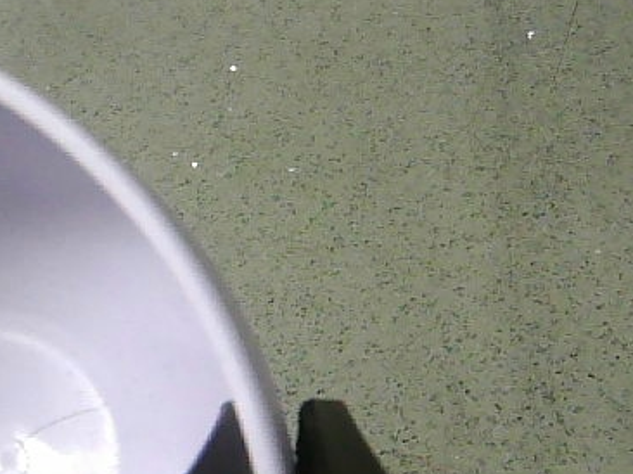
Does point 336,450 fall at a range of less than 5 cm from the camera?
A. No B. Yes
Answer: A. No
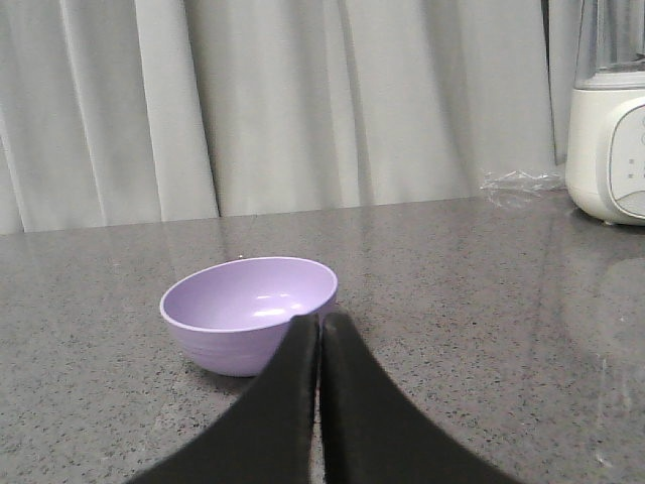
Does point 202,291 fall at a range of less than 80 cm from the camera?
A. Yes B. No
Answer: A. Yes
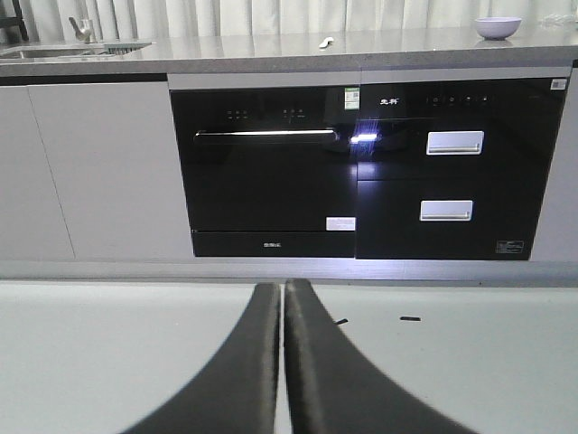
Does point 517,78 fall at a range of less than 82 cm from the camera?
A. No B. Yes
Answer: A. No
